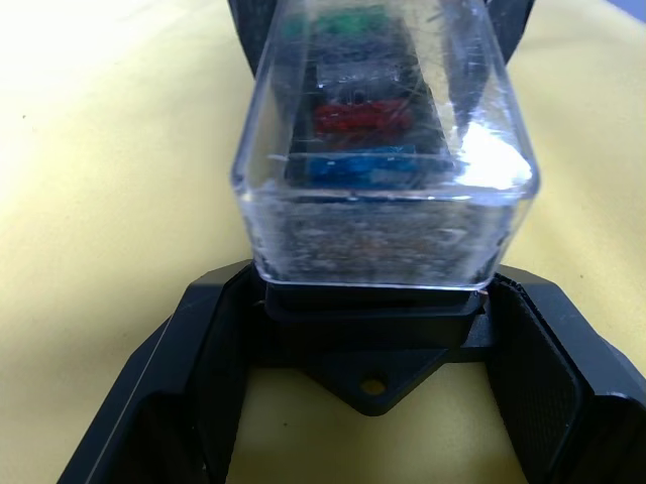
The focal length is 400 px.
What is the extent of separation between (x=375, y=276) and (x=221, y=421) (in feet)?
0.117

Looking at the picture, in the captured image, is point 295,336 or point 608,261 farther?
point 608,261

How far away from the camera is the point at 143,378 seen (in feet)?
0.191

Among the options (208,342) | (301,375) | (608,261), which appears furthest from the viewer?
(608,261)

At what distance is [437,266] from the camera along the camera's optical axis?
6.2 cm

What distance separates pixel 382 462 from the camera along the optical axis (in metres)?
0.077

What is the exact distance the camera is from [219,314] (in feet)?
0.220

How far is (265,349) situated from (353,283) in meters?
0.026

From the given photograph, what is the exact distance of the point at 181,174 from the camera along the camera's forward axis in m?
0.127

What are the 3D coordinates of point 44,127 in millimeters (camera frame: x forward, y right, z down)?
(147, -104, -41)

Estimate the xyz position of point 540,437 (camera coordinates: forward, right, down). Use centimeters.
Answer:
(6.4, 3.5, 3.3)

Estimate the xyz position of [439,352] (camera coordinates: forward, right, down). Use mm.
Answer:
(76, 22, 22)

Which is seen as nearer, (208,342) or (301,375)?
(208,342)

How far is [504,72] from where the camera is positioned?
69mm

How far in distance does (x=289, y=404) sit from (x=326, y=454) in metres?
0.012

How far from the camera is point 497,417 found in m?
0.082

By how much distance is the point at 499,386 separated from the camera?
7.5cm

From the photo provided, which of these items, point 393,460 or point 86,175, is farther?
point 86,175

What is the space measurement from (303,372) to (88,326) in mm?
53

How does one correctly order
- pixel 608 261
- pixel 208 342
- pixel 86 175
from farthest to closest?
pixel 86 175, pixel 608 261, pixel 208 342

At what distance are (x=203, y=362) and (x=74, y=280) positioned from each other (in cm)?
6.3

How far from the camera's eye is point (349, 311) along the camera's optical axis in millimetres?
70

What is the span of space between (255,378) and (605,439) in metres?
0.060
